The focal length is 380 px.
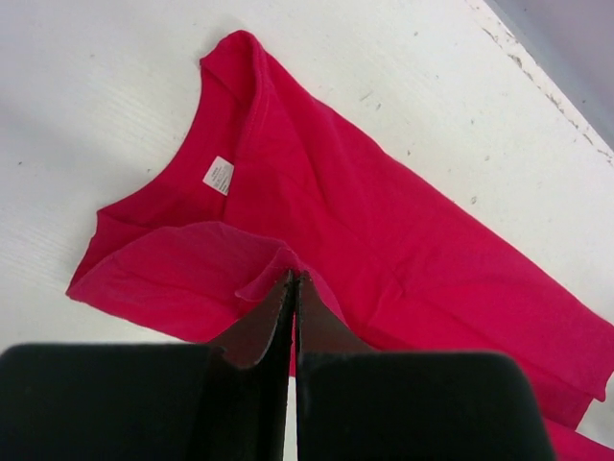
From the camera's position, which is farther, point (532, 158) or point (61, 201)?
point (532, 158)

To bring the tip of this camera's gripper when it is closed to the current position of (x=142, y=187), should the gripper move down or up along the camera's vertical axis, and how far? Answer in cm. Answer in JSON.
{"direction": "up", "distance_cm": 6.0}

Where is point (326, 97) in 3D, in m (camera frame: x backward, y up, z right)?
(-0.330, 0.120, 0.012)

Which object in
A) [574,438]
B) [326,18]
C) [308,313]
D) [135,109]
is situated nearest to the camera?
[308,313]

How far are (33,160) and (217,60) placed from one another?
15.4 centimetres

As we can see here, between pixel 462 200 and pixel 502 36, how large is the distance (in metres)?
0.171

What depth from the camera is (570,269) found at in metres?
0.474

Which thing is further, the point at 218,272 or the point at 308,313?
the point at 218,272

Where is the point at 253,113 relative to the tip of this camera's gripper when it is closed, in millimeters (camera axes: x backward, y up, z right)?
(-147, 119, -39)

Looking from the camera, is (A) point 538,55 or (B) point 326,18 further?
(A) point 538,55

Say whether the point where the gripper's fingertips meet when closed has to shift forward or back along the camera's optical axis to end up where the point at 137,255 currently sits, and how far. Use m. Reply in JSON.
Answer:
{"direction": "forward", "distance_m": 0.125}

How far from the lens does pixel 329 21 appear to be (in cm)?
31.9

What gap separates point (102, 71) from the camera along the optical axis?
10.72 inches

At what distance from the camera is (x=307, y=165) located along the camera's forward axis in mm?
328

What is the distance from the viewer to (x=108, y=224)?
0.283 meters

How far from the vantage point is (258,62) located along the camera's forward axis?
27.8 centimetres

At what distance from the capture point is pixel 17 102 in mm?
259

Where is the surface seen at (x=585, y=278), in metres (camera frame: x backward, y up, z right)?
(-0.487, -0.058, 0.359)

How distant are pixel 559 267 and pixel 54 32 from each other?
56.6cm

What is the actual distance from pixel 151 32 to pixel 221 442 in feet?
1.028

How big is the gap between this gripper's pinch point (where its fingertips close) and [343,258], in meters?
0.213

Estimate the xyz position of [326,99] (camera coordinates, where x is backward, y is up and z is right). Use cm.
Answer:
(-33.1, 11.9, 1.2)

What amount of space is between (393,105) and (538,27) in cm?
18.3

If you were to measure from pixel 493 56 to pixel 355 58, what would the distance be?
0.514ft

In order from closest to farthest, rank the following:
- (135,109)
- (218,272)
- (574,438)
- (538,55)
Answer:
1. (218,272)
2. (135,109)
3. (538,55)
4. (574,438)

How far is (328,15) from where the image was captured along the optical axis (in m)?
0.318

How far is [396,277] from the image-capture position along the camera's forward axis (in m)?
0.379
